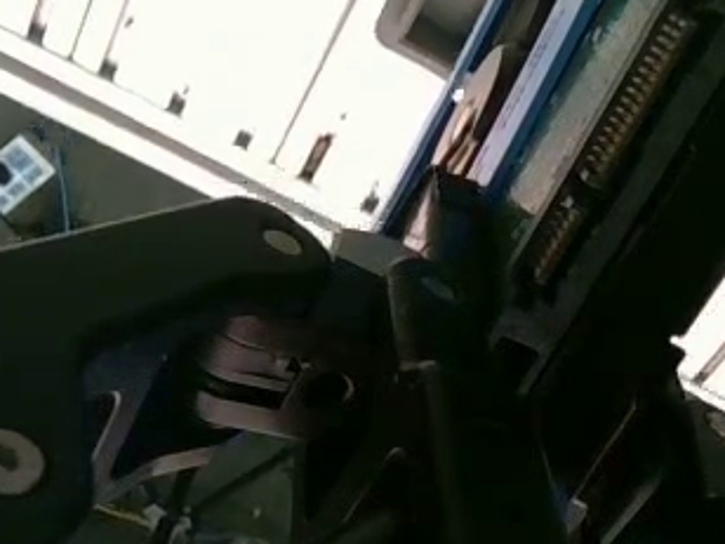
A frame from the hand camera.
I'd like to know which is nearer the camera: the spot at (x=205, y=71) or the spot at (x=448, y=483).
the spot at (x=448, y=483)

Which is farther from the spot the photo was taken from, the spot at (x=121, y=307) or the spot at (x=695, y=436)?
the spot at (x=695, y=436)

I need to know which is nearer the camera, the spot at (x=220, y=104) or the spot at (x=540, y=295).
the spot at (x=540, y=295)

Tell me the distance between the spot at (x=205, y=71) and the spot at (x=448, y=483). (in millimetres)
about 471 millimeters

From where this photo was taken, how far away is the spot at (x=695, y=340) in millimetres?
about 567 millimeters

What is the distance between the spot at (x=695, y=340) and the spot at (x=540, y=295), measured point to point in millimetres?
about 489 millimeters

I'm wondering how far the spot at (x=695, y=436) is from the spot at (x=121, y=307). (in millimetres)
about 71 millimeters

